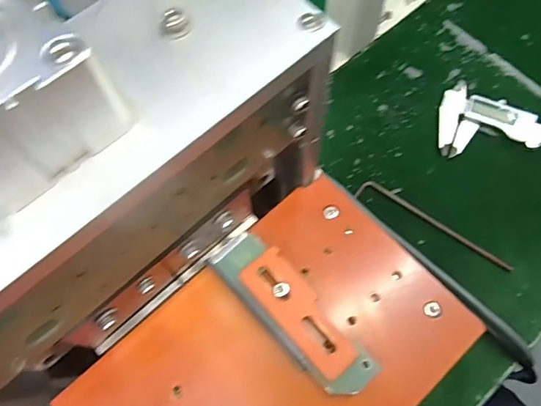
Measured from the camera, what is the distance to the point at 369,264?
287 millimetres

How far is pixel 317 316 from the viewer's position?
0.262m

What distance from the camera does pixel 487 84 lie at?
45.8 cm

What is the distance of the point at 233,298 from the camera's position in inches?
10.85

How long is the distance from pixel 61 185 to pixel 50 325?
0.242ft

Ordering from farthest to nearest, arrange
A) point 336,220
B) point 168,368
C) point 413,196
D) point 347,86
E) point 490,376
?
point 347,86, point 413,196, point 490,376, point 336,220, point 168,368

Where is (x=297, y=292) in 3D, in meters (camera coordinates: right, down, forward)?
(0.015, 0.052, 0.267)

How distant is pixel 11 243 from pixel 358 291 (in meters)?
0.192

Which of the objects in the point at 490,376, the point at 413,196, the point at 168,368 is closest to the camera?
the point at 168,368

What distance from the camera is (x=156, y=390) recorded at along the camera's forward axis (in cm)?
26.1

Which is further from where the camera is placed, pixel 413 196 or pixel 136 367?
pixel 413 196

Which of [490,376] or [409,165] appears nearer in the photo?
[490,376]

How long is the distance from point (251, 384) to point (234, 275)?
2.42 inches

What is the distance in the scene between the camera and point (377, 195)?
0.419 metres

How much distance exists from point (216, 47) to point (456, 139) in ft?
1.027

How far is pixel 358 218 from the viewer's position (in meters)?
0.298

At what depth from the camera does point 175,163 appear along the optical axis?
0.167 metres

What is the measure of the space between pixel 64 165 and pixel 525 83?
0.451 metres

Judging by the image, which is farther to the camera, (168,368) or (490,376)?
(490,376)

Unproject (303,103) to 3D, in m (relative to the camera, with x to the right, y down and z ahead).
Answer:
(0.015, -0.045, 0.210)

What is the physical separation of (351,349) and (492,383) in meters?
0.178

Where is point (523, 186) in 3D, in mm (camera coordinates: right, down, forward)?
(228, -15, 415)

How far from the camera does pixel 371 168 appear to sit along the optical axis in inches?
16.89
